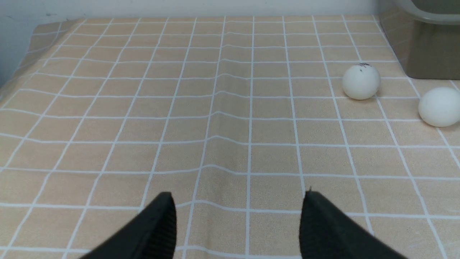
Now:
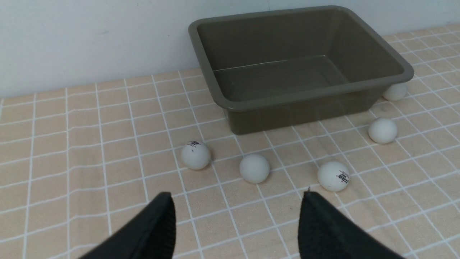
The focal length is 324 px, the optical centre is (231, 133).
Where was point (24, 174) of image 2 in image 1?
[176, 73]
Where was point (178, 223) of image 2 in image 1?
[329, 145]
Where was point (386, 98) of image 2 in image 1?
out of view
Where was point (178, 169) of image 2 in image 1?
[333, 97]
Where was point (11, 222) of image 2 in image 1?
[157, 105]
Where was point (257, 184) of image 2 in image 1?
[440, 129]
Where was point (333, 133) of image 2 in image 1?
out of view
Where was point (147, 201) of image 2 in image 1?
[294, 118]
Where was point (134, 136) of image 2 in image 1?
[286, 62]
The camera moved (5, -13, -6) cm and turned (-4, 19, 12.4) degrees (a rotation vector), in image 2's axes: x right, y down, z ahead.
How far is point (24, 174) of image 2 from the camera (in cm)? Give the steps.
Same point in image 1: (176, 73)
Lens distortion: small
Corrected for the turn = (176, 73) rotated by (4, -19, -12.4) degrees = (36, 68)
Shift in y = 68 - 174 = -106 px
Pixels from centre = 68 - 133 = -65 px
Depth = (focal length * move down - pixels from centre * move ahead) / shift = (324 * (-13) - (-65) * (-6)) / (-106) = (-4212 - 390) / (-106) = -4602 / (-106) = 43.4 cm
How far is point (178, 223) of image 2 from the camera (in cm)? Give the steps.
Same point in image 1: (329, 145)
Lens distortion: small
Corrected for the turn = (329, 145) rotated by (4, -19, -12.4) degrees = (217, 113)
Shift in y = 113 - 223 = -110 px
Pixels from centre = 113 - 133 = -20 px
Depth = (focal length * move down - pixels from centre * move ahead) / shift = (324 * (-13) - (-20) * (-6)) / (-110) = (-4212 - 120) / (-110) = -4332 / (-110) = 39.4 cm
